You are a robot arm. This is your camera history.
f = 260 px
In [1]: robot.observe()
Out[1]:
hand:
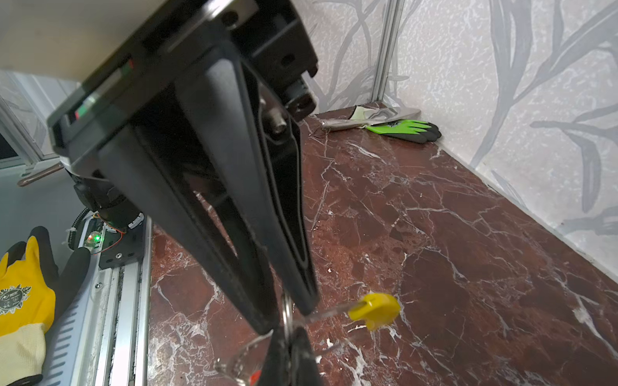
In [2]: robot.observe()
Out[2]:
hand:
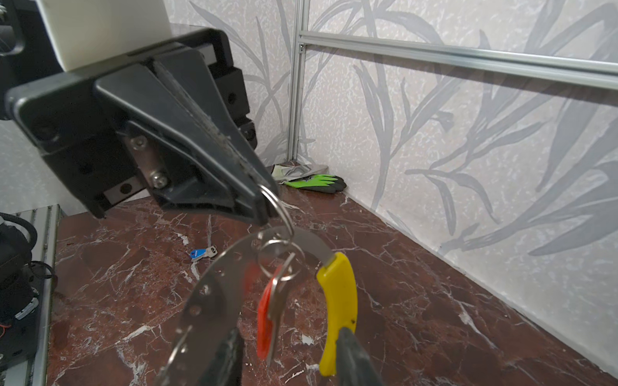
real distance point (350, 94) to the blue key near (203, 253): 562 millimetres
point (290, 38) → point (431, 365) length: 862 millimetres
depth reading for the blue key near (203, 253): 550 millimetres
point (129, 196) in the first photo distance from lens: 83 millimetres
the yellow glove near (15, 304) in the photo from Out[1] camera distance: 343 millimetres
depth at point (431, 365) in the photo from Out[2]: 425 millimetres
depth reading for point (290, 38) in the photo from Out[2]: 838 millimetres
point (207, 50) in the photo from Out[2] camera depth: 138 millimetres
